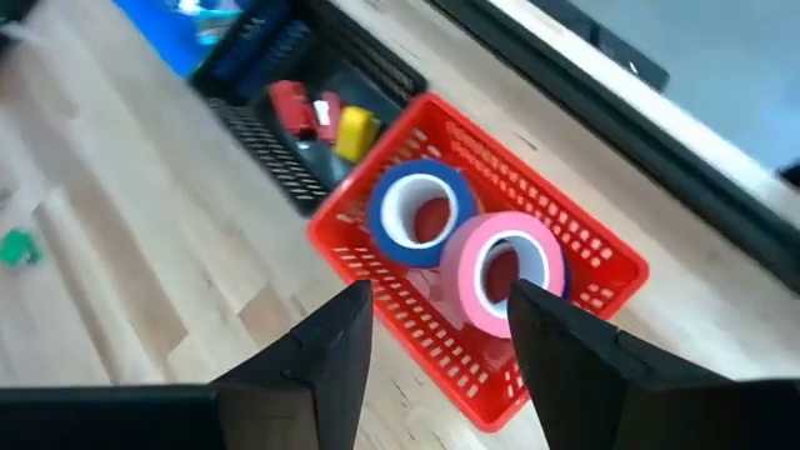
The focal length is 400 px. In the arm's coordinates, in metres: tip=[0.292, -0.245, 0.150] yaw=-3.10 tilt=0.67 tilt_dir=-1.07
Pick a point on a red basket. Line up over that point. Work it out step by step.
Red basket: pixel (588, 256)
Spot straight below the gripper: (491, 305)
Offset right in the image ≈ 0.049 m
Offset up in the image ≈ 0.028 m
Image right, in the arm's axes = (cos(yaw), sin(yaw)) = (cos(-3.10), sin(-3.10)) = (-0.999, -0.042)
Image up, in the arm's axes = (-sin(yaw), cos(yaw)) = (0.042, -0.999)
Move = offset right × image right + offset up × image up = 0.049 × (-0.999, -0.042) + 0.028 × (0.042, -0.999) = (-0.048, -0.030) m
New position = tip + move = (0.292, -0.245) + (-0.048, -0.030) = (0.244, -0.275) m
Length of the move = √((-0.048)² + (-0.030)²) = 0.057 m
Already lined up (within 0.02 m)? 0.057 ≥ 0.02, so no
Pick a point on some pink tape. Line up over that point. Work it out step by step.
Pink tape: pixel (506, 269)
Spot straight below the gripper: (491, 305)
Offset right in the image ≈ 0.005 m
Offset up in the image ≈ 0.021 m
Image right, in the arm's axes = (cos(yaw), sin(yaw)) = (cos(-3.10), sin(-3.10)) = (-0.999, -0.042)
Image up, in the arm's axes = (-sin(yaw), cos(yaw)) = (0.042, -0.999)
Move = offset right × image right + offset up × image up = 0.005 × (-0.999, -0.042) + 0.021 × (0.042, -0.999) = (-0.004, -0.021) m
New position = tip + move = (0.292, -0.245) + (-0.004, -0.021) = (0.288, -0.266) m
Length of the move = √((-0.004)² + (-0.021)²) = 0.021 m
Already lined up (within 0.02 m)? 0.021 ≥ 0.02, so no
